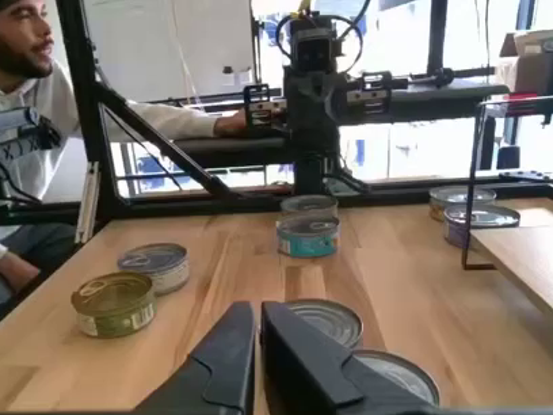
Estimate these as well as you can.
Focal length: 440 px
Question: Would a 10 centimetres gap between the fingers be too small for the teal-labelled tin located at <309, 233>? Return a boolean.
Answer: False

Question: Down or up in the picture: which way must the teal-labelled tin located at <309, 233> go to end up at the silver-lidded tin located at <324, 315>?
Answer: Down.

